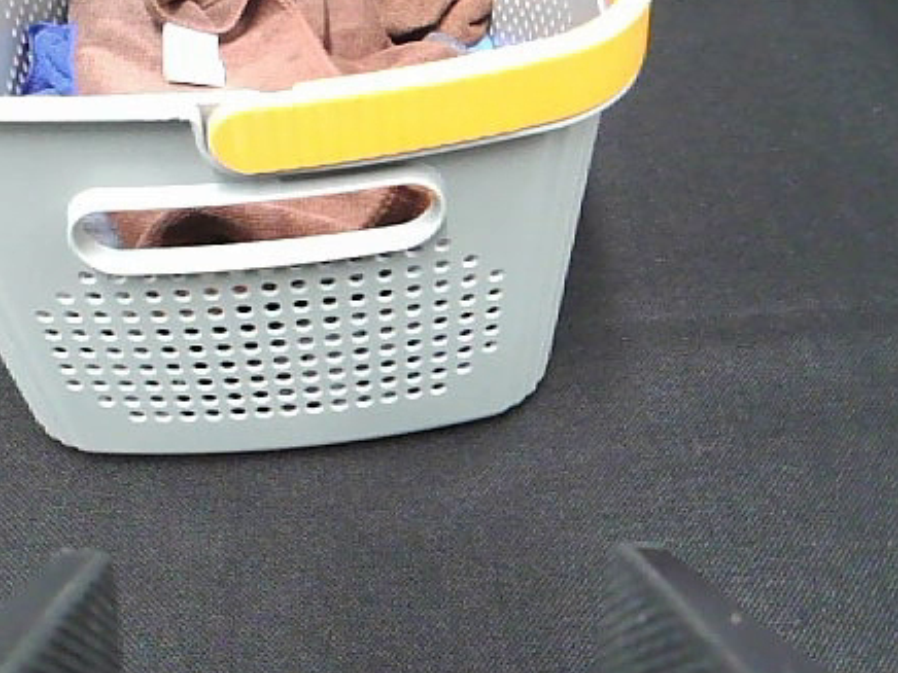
Is the closest approach of the TCP's axis to the grey perforated basket seen at (299, 340) within 1 inch? (Y/N) N.
Q: how far are the fingertips from the towel seen at (139, 11)? About 16.6 inches.
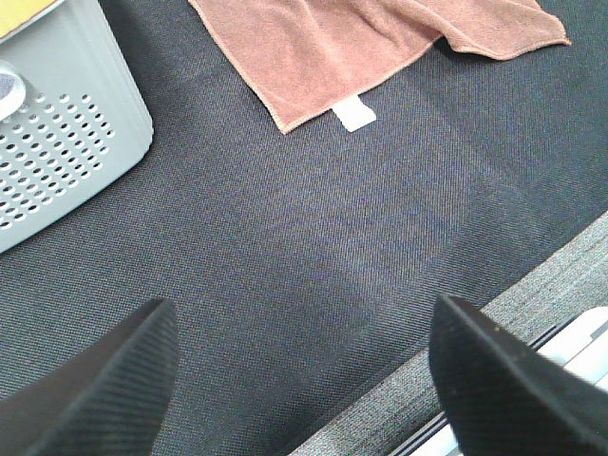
Is the closest approach of the TCP's axis to the towel seen at (381, 44) within 2 inches? (Y/N) N.
